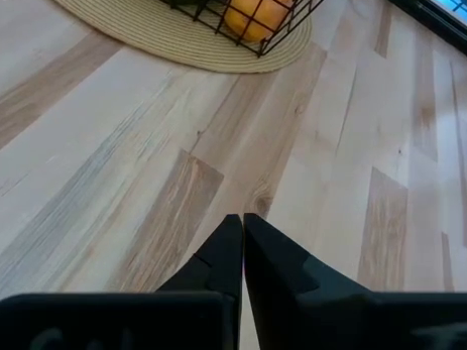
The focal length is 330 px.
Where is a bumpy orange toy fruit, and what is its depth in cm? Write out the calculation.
Pixel: (271, 12)
Edge pixels: (225, 14), (285, 14)
Span in the image = 285 − 225 = 60 px
True span ≈ 6.3 cm
Depth = focal length × true span ÷ span in the image = 330 × 6.3 ÷ 60 = 34.6 cm
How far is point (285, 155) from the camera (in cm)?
29.5
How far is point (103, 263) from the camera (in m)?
0.19
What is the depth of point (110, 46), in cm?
27.9
